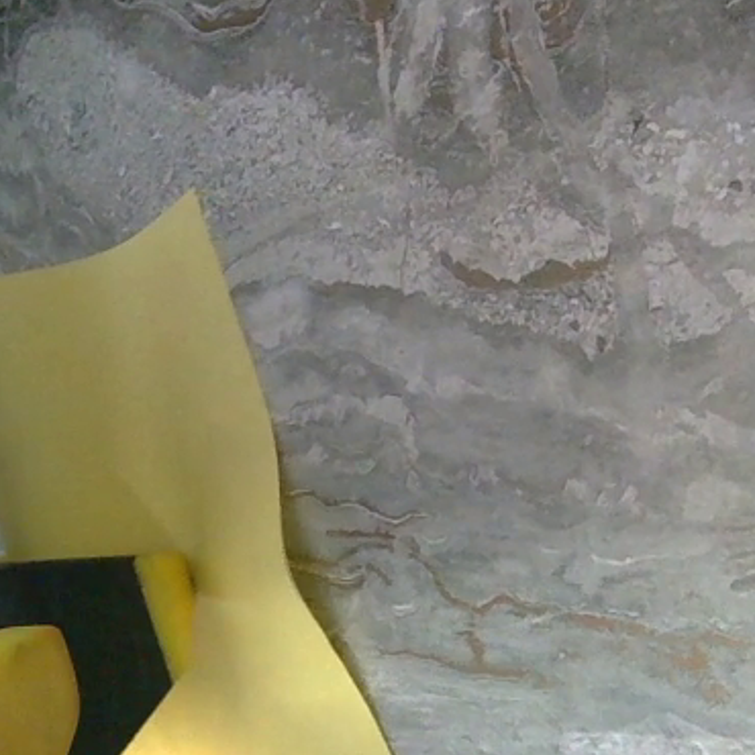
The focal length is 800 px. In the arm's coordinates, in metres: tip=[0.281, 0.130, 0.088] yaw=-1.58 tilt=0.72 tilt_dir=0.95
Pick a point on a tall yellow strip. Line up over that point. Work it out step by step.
Tall yellow strip: pixel (101, 370)
Where the gripper would land: (687, 524)
Error right in the picture ≈ -0.193 m
Error up in the picture ≈ 0.025 m
Picture right, in the arm's axes = (cos(yaw), sin(yaw)) = (cos(-1.58), sin(-1.58)) = (-0.009, -1.000)
Picture up, in the arm's axes = (-sin(yaw), cos(yaw)) = (1.000, -0.009)
Move = error right × picture right + error up × picture up = -0.193 × (-0.009, -1.000) + 0.025 × (1.000, -0.009) = (0.027, 0.193) m
Goal = tip + move = (0.281, 0.130) + (0.027, 0.193) = (0.308, 0.323) m
Distance to move = √(0.027² + 0.193²) = 0.195 m
Already lined up (within 0.02 m)? 0.195 ≥ 0.02, so no
